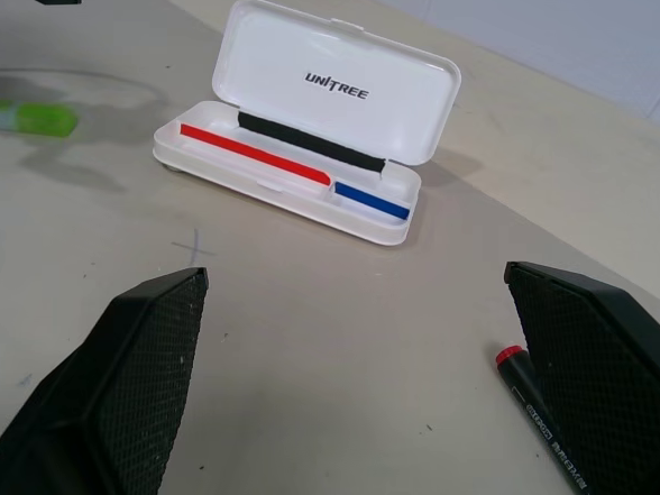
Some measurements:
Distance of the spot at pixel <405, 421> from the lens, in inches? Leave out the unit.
8.1
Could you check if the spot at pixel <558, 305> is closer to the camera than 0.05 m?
No.
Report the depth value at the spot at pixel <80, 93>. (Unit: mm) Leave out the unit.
366
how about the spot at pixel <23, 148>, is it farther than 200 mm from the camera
Yes.
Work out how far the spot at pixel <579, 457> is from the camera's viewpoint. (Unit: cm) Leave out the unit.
7.3
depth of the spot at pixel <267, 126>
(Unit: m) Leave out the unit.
0.352
